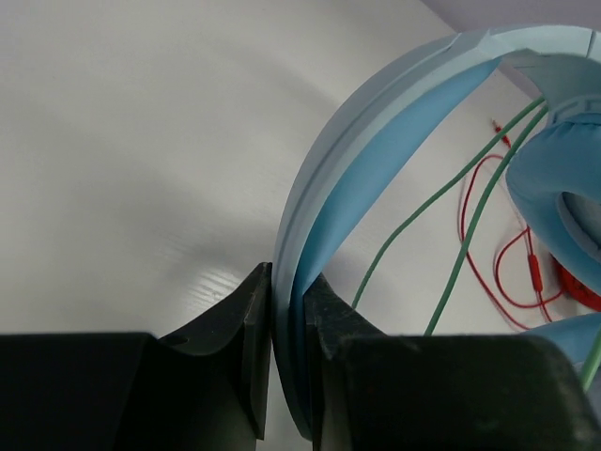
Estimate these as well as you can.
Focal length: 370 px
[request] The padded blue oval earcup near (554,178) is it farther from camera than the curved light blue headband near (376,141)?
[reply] yes
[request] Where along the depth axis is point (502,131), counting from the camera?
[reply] About 45.2 cm from the camera.
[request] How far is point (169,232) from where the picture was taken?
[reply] Approximately 23.2 cm.
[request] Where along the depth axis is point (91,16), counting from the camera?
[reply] I'd estimate 24.7 cm.
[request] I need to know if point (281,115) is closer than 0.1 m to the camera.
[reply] no
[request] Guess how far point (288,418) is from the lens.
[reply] Looks like 23.8 cm.
